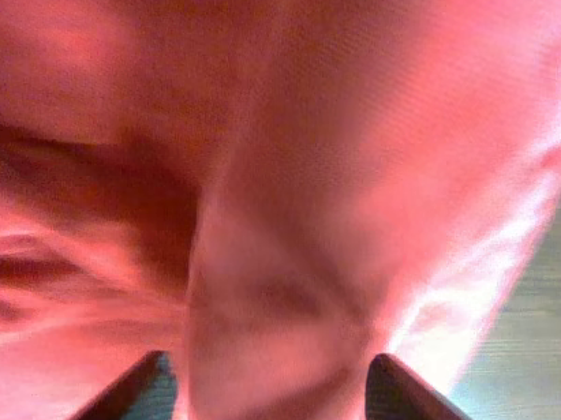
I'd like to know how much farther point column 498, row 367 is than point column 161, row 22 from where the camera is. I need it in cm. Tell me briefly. Roughly 14.3 cm farther from the camera.
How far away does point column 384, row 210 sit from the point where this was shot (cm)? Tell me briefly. 15.2 cm, roughly.
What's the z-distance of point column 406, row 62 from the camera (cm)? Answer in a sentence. It's about 12.8 cm away.
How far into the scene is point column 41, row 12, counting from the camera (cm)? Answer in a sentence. I'd estimate 9.6 cm.
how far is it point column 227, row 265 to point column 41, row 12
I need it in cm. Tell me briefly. Around 8.2 cm.
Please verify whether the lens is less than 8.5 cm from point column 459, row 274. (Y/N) N
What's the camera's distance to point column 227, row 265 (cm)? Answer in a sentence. It's 13.7 cm away.
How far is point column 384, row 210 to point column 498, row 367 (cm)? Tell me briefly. About 15.4 cm, straight-line.
